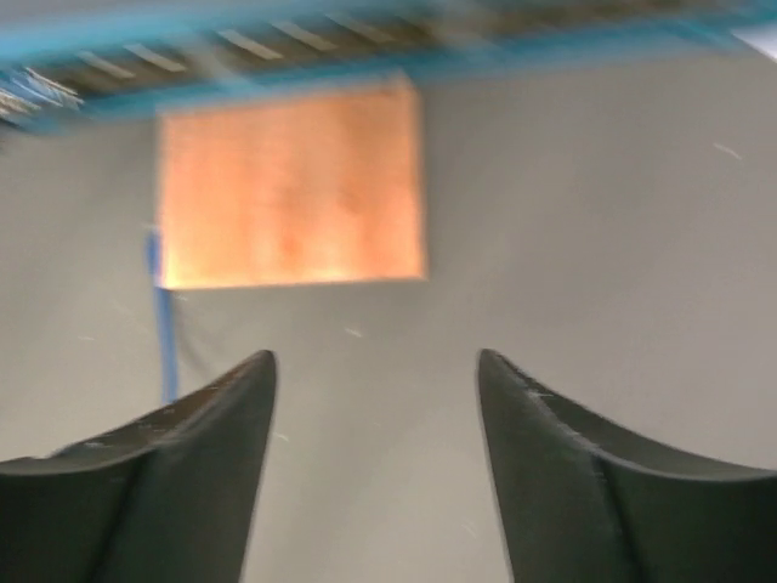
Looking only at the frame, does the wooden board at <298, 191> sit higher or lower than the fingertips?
Higher
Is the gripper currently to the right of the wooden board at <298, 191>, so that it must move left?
Yes
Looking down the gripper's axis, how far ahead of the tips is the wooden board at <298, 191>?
0.245m
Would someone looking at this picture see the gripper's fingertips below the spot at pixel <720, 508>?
No
